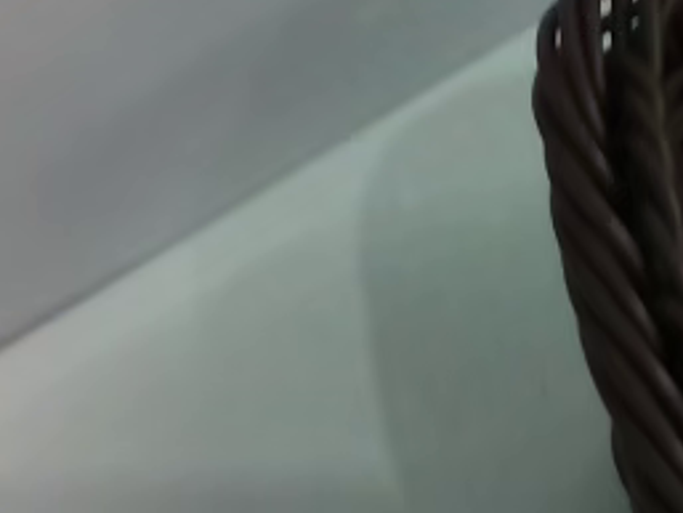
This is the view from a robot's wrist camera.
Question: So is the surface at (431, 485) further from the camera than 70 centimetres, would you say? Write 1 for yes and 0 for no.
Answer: 0

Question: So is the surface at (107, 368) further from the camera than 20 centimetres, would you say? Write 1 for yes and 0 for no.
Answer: 1

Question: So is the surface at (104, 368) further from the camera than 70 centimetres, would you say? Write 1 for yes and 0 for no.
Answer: 0

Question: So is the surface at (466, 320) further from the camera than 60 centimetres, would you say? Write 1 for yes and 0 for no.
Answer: 0

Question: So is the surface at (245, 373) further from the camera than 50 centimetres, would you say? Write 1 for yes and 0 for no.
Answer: 0

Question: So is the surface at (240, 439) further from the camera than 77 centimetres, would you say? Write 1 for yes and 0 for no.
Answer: 0

